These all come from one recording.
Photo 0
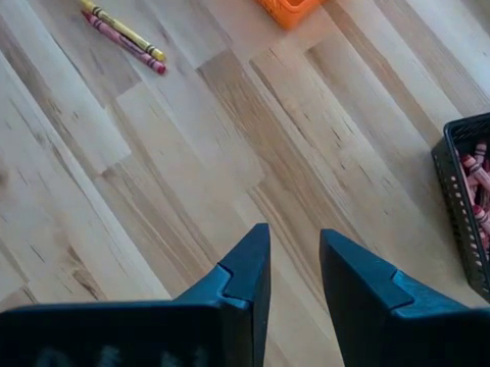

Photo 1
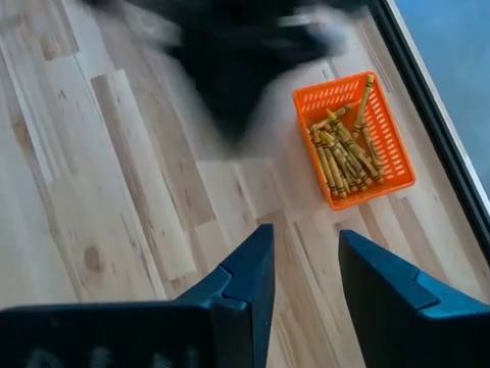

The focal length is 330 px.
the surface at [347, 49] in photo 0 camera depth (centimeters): 30.4
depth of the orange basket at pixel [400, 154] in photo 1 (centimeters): 39.3
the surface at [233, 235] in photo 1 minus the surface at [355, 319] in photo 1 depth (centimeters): 33.5
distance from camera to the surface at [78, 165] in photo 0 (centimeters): 30.2
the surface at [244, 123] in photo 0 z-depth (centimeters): 30.0
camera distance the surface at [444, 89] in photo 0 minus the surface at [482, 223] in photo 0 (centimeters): 4.4
